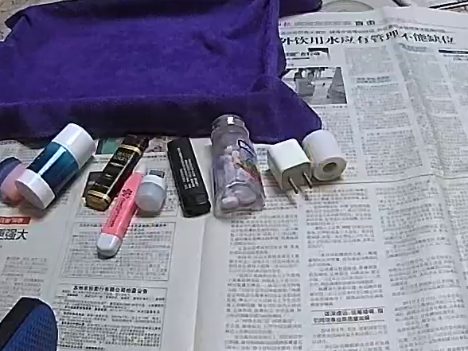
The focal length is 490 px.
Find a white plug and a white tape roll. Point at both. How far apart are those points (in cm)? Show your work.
White plug: pixel (288, 161), depth ≈ 38.5 cm
White tape roll: pixel (328, 161), depth ≈ 38.6 cm
Gap across the image ≈ 3.2 cm
Depth gap = 38.6 − 38.5 = 0.1 cm
Total distance = √(gap across the image² + depth gap²) = √(3.2² + 0.1²) = 3.2 cm
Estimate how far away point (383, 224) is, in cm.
36.9
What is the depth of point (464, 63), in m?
0.503
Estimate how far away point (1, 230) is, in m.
0.380
